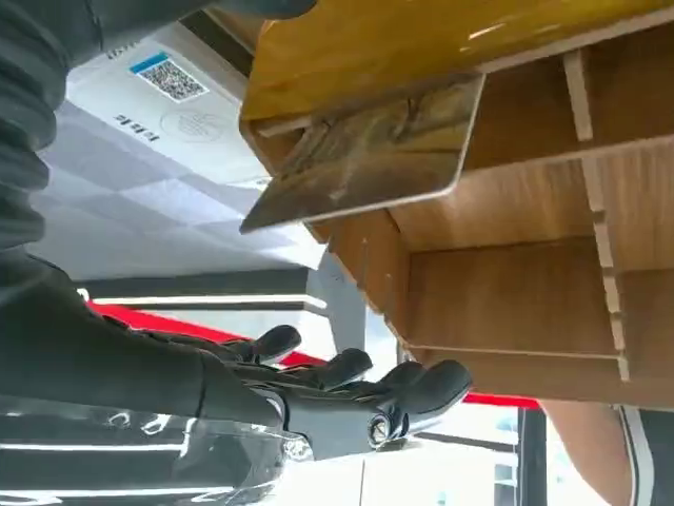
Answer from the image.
From the viewpoint of this photo, the wooden rack located at (642,265) is 199 mm away.
Along the camera's viewing axis, point (217,98) is 204 mm out.
Given point (526,127) and point (669,272), the farther one from the lens is point (669,272).
The z-distance from the camera to point (398,297) is 231 mm.
Point (395,316) has a depth from the camera of 226 mm.
Relative to the camera, point (216,286) sits at a depth of 3318 mm.
Taking depth into account, point (218,27) and point (669,272) are 221 mm apart.
